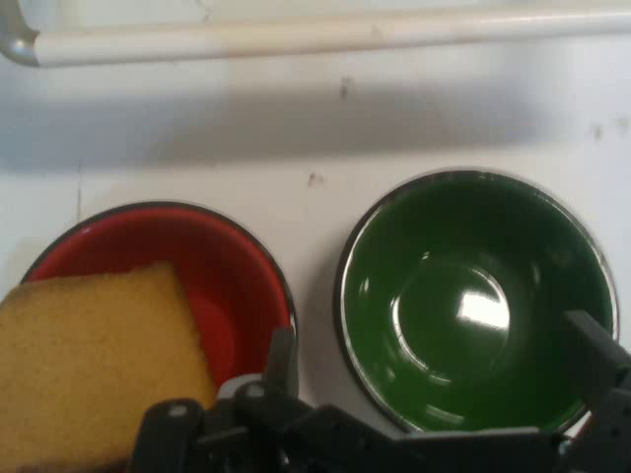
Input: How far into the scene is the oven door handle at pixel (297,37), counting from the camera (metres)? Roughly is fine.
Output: 0.30 m
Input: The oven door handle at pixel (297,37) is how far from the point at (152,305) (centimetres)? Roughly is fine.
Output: 17 cm
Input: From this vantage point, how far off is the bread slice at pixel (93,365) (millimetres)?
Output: 311 mm
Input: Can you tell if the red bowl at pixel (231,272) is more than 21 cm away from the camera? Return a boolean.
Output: true
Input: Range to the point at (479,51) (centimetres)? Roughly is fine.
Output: 44 cm
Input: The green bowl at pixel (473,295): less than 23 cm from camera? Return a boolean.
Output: false
